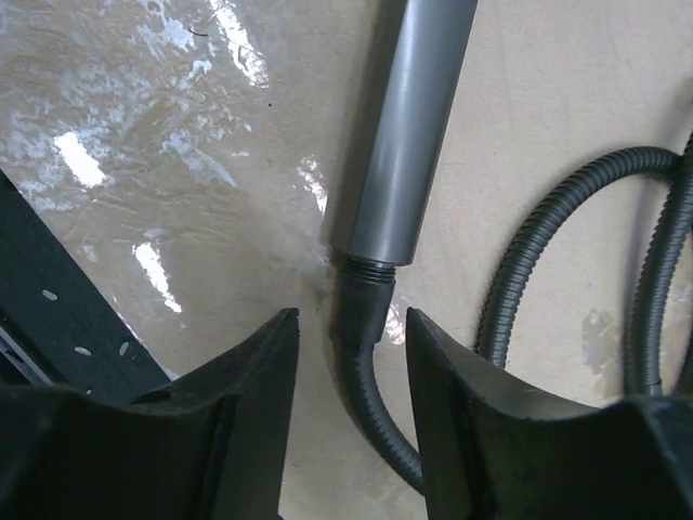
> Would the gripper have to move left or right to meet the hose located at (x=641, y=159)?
right
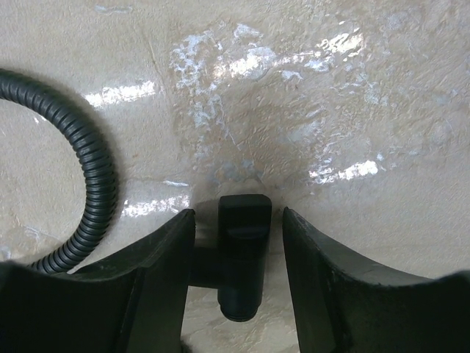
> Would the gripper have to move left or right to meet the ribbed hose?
left
